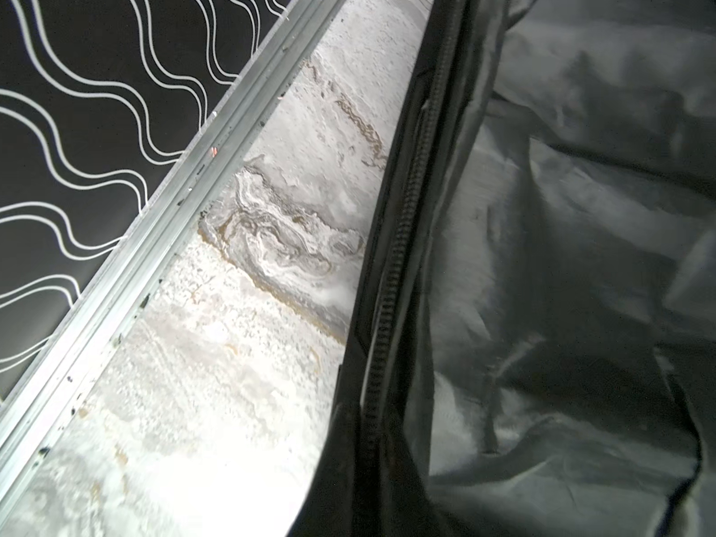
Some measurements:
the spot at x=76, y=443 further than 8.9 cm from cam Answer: Yes
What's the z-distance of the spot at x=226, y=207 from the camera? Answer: ~20.9 cm
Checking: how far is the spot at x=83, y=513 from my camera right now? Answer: ~17.9 cm
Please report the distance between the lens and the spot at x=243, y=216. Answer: ~20.8 cm
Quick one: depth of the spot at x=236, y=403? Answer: ~19.0 cm
